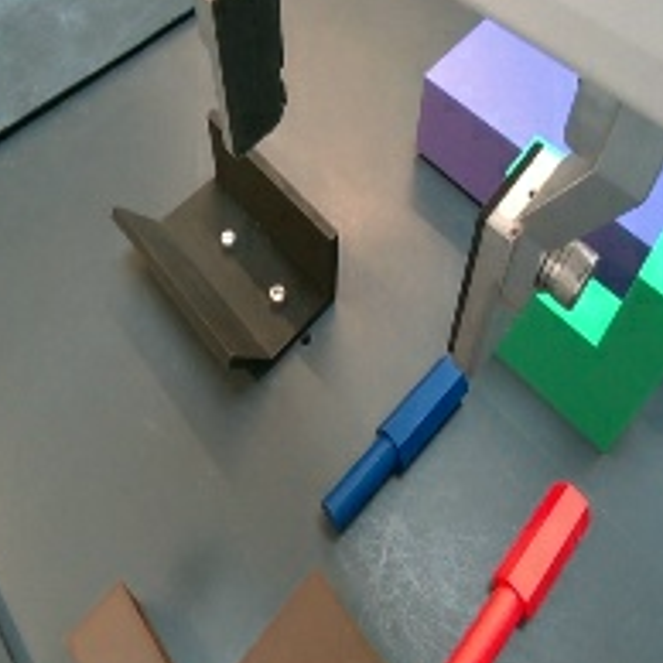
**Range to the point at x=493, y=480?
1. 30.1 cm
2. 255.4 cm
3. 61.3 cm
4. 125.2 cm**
1. 30.1 cm

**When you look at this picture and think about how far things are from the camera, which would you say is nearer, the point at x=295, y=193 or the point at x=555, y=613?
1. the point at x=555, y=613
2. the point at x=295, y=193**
1. the point at x=555, y=613

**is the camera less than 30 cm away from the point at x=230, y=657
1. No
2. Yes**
2. Yes

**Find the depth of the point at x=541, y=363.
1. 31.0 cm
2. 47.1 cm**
1. 31.0 cm

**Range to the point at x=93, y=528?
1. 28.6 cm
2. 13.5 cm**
1. 28.6 cm

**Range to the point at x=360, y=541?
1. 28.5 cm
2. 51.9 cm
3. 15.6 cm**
1. 28.5 cm

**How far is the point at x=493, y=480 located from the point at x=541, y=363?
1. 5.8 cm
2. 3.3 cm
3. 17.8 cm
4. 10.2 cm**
1. 5.8 cm

